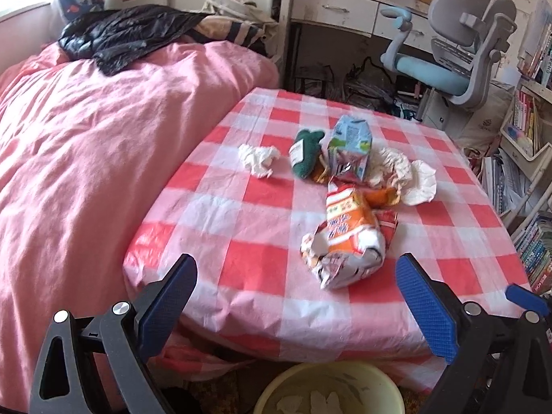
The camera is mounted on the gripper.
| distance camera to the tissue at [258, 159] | 31 centimetres |
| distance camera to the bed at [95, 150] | 22 centimetres |
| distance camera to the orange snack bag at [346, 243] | 23 centimetres |
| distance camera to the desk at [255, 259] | 21 centimetres |
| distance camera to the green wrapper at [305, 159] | 31 centimetres |
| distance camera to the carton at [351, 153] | 30 centimetres |
